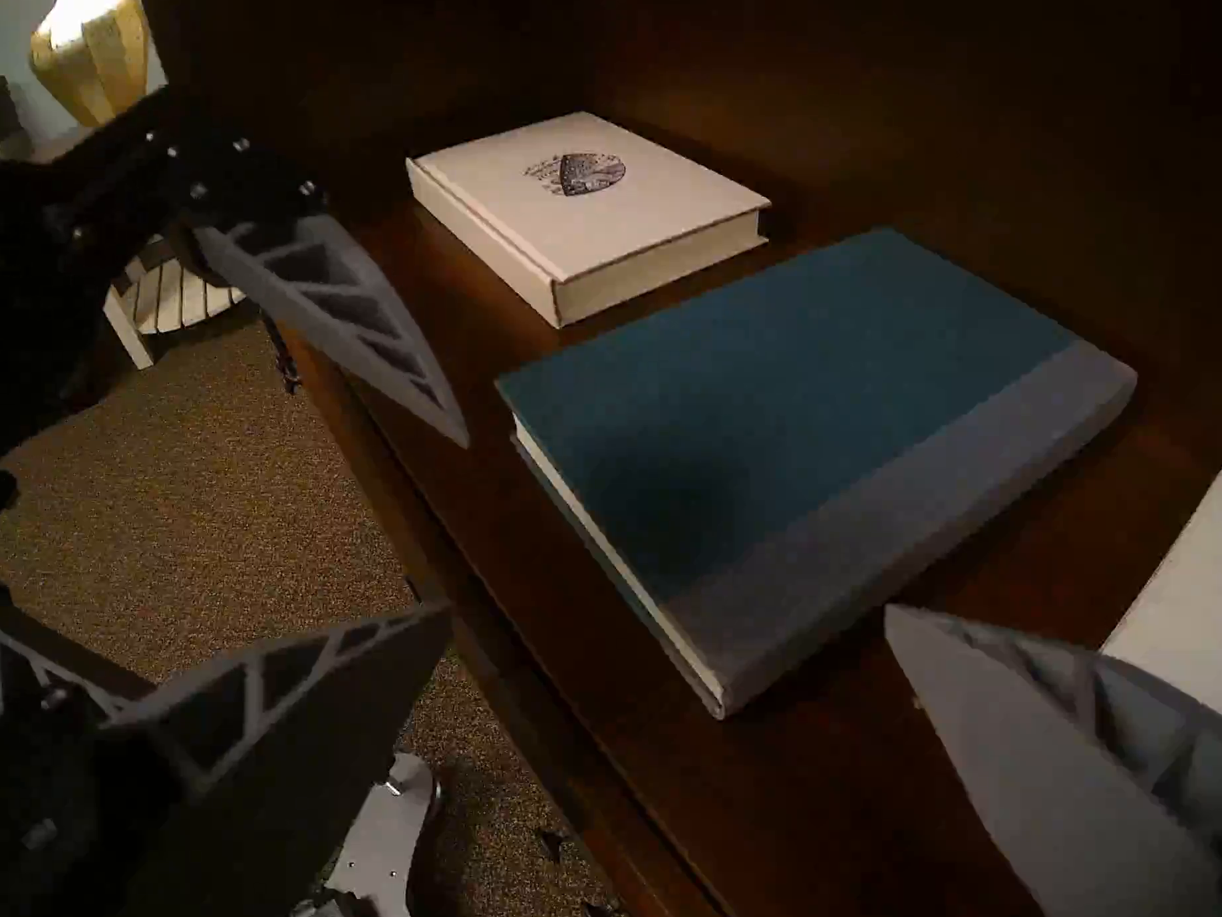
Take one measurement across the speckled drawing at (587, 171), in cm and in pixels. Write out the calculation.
Real span ≈ 6.2 cm
Edge pixels: (537, 180), (624, 165)
Apparent span = √((624 − 537)² + (180 − 165)²) = 88 px
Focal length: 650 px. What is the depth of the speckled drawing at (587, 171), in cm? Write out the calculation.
Distance = focal length × real span ÷ apparent span = 650 × 6.2 ÷ 88 = 45.8 cm
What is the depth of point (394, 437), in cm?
30.6
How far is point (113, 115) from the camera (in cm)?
131.8
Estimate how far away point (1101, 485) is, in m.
0.27
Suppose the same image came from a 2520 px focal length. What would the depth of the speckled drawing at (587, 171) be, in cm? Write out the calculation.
Distance = focal length × real span ÷ apparent span = 2520 × 6.2 ÷ 88 = 177.5 cm
